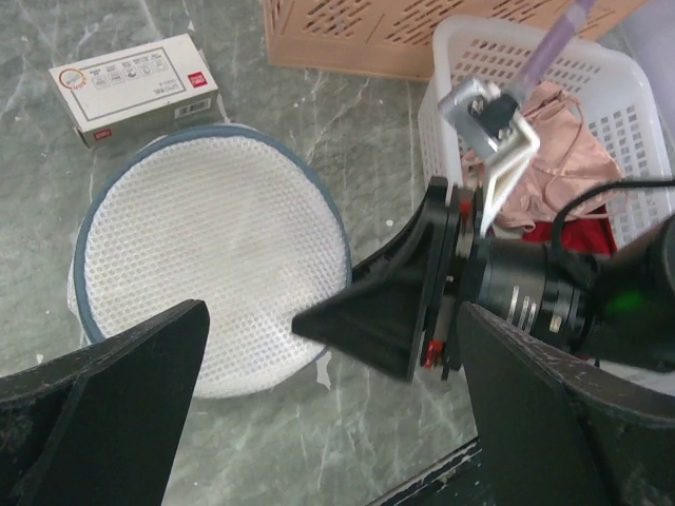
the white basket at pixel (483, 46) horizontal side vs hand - Right
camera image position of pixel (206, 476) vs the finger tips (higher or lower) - Lower
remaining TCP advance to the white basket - 33.8 cm
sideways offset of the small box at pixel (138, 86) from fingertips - Left 16.1 cm
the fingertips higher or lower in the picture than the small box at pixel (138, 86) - Lower
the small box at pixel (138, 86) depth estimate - 35.3 cm
